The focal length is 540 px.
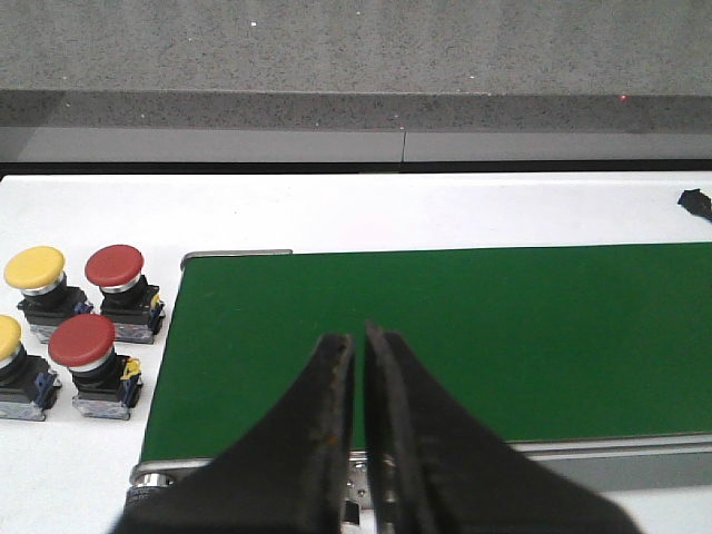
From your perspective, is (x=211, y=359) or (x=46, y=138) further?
(x=46, y=138)

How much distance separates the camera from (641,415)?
1.025ft

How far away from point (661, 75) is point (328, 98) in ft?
1.102

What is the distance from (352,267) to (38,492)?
0.789ft

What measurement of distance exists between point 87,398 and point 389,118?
354 mm

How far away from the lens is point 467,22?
0.637 m

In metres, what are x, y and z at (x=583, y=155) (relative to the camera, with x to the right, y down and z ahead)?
(0.242, -0.093, 0.587)

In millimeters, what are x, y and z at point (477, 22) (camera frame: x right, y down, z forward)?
(140, -255, 637)

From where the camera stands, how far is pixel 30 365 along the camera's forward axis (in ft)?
1.172

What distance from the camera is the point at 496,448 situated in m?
0.071

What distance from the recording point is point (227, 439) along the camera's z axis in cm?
29.7

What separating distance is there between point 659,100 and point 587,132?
0.070m

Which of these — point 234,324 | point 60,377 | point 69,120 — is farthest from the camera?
point 69,120

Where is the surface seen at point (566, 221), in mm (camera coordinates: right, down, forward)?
(205, -20, 534)

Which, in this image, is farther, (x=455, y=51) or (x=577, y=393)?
(x=455, y=51)

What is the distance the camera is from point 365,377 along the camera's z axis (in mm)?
121

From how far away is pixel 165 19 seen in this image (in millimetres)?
620

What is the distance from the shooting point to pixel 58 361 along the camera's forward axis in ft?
1.060

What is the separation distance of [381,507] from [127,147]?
54.1cm

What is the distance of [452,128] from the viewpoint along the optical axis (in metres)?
0.550

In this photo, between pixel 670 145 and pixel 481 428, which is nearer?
pixel 481 428

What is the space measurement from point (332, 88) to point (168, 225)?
201 mm

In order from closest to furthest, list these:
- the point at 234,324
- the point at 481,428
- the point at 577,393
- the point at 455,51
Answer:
the point at 481,428 < the point at 577,393 < the point at 234,324 < the point at 455,51
